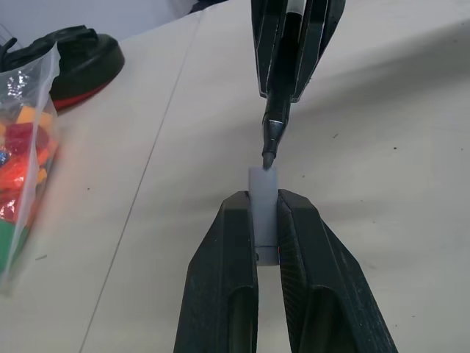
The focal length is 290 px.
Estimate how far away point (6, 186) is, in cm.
28.9
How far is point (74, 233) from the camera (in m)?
0.261
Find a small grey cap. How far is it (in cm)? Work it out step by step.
Pixel: (263, 187)
Opposite edges: (263, 168), (264, 265)
Size in the image = √((264 − 263)² + (265 − 168)²) = 97 px
Real size ≈ 3.0 cm
Depth = focal length × real size ÷ size in the image = 290 × 3.0 ÷ 97 = 9.0 cm
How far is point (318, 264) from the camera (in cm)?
6.3
